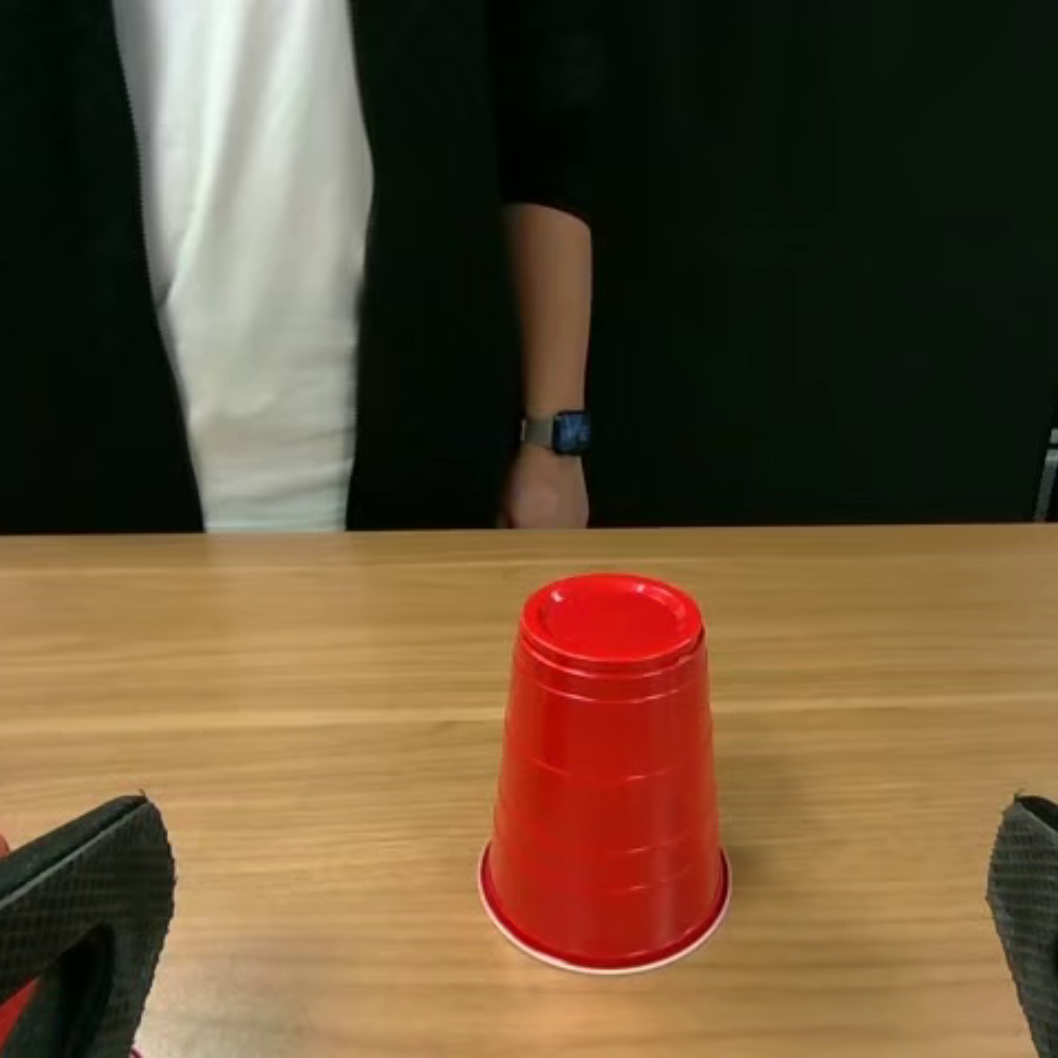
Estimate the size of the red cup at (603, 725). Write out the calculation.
True size ≈ 13.7 cm
Endpoints: (603, 576), (603, 973)
Size in pixels = 973 − 576 = 397 px
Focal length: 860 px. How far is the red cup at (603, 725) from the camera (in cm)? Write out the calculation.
Distance from the camera = focal length × true size ÷ size in pixels = 860 × 13.7 ÷ 397 = 29.7 cm
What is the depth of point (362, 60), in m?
0.57
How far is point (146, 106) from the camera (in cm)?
56.1
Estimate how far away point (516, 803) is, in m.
0.29
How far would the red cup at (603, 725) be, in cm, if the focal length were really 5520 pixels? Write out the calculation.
Distance from the camera = focal length × true size ÷ size in pixels = 5520 × 13.7 ÷ 397 = 190.5 cm
